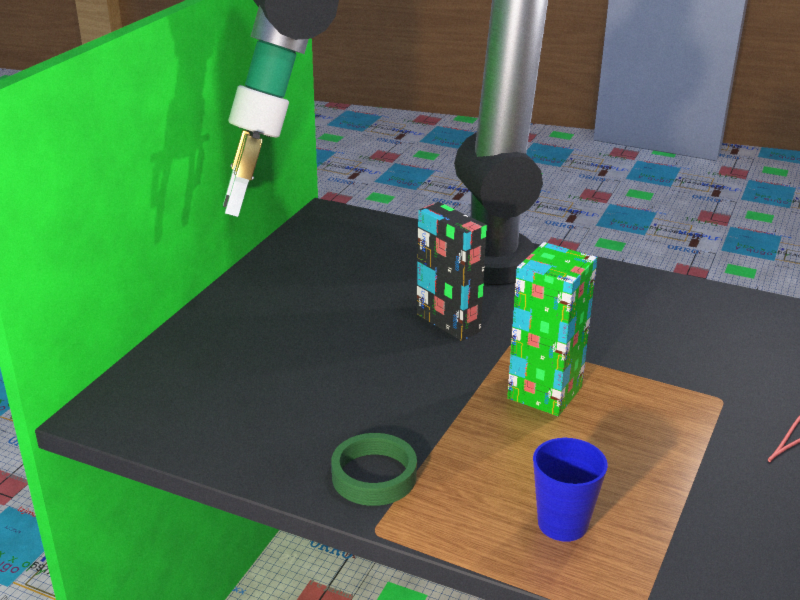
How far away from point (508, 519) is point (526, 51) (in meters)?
0.62

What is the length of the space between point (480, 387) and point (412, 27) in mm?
2542

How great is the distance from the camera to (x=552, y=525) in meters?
1.06

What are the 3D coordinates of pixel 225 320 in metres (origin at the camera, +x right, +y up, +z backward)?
(-0.241, -0.028, -1.428)

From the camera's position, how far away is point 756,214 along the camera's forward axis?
3060 mm

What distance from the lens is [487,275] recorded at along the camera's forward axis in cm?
150.2

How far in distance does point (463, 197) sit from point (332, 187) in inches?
16.05

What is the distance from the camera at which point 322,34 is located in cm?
370.8

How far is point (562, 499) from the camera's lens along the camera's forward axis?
40.50 inches

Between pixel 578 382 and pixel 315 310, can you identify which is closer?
pixel 578 382

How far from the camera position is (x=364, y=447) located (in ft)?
3.86

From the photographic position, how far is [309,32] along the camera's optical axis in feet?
4.30

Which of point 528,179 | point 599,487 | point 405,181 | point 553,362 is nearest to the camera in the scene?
point 599,487

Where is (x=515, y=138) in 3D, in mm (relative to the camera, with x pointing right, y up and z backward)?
(159, 222, -1423)

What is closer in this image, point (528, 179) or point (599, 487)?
point (599, 487)

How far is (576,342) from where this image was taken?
1.22 m

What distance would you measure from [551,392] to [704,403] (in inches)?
7.75

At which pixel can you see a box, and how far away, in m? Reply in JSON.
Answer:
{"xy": [450, 270], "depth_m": 1.351}
